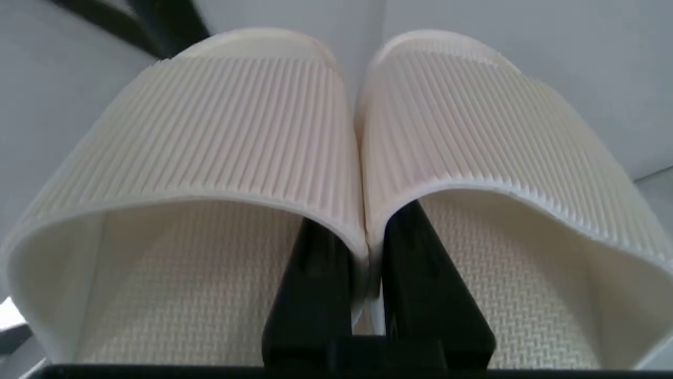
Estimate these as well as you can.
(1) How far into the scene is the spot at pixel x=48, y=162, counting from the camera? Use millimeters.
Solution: 688 millimeters
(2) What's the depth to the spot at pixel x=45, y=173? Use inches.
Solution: 27 inches
